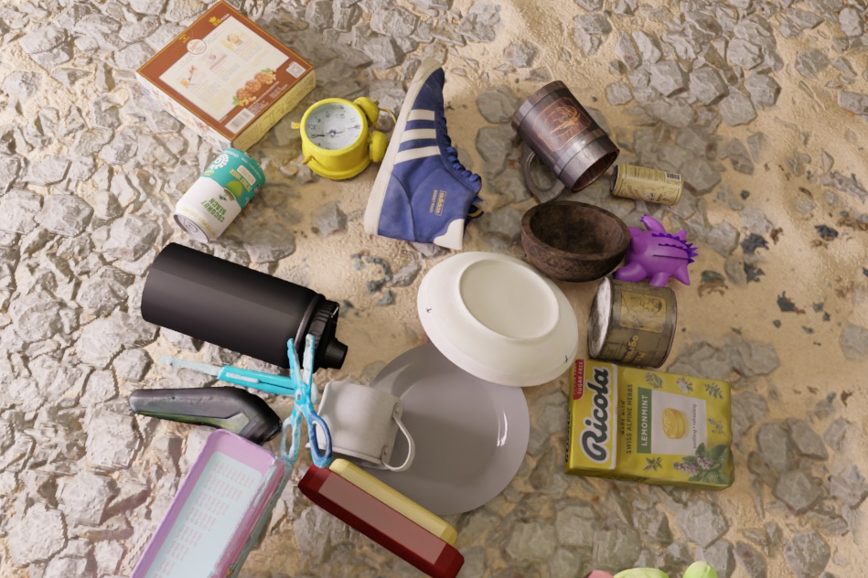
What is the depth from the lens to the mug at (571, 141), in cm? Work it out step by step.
Opposite edges: (522, 103), (592, 184)
True size parallel to the image plane ≈ 12.6 cm
Apparent size = √((592 − 522)² + (184 − 103)²) = 107 px
Focal length ≈ 840 px
Distance from the camera = focal length × true size / apparent size = 840 × 12.6 / 107 = 98.9 cm
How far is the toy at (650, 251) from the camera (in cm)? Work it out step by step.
Opposite edges: (630, 238), (697, 254)
True size parallel to the image plane ≈ 7.9 cm
Apparent size = √((697 − 630)² + (254 − 238)²) = 69 px
Distance from the camera = focal length × true size / apparent size = 840 × 7.9 / 69 = 96.2 cm
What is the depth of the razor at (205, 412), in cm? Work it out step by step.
Opposite edges: (133, 390), (281, 427)
True size parallel to the image plane ≈ 15.1 cm
Apparent size = √((281 − 133)² + (427 − 390)²) = 153 px
Distance from the camera = focal length × true size / apparent size = 840 × 15.1 / 153 = 82.9 cm
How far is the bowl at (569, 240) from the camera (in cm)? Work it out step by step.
Opposite edges: (520, 238), (630, 238)
True size parallel to the image plane ≈ 12.3 cm
Apparent size = 630 − 520 = 110 px
Distance from the camera = focal length × true size / apparent size = 840 × 12.3 / 110 = 93.9 cm
